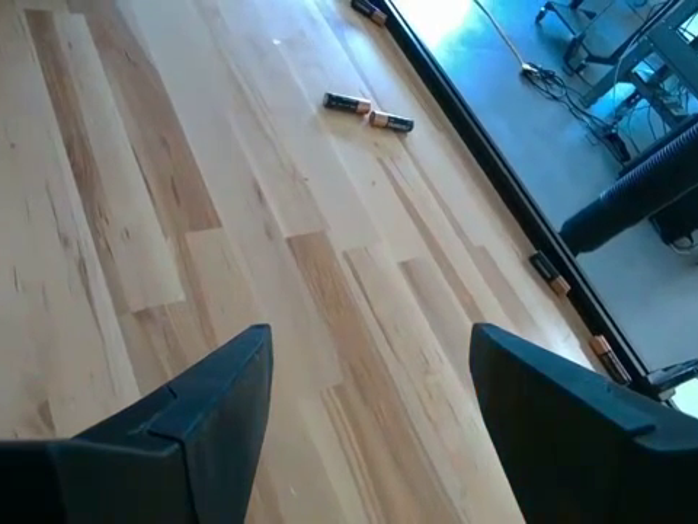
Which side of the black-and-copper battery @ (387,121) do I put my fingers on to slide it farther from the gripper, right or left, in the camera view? left
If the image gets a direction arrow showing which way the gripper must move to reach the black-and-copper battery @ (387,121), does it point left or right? right
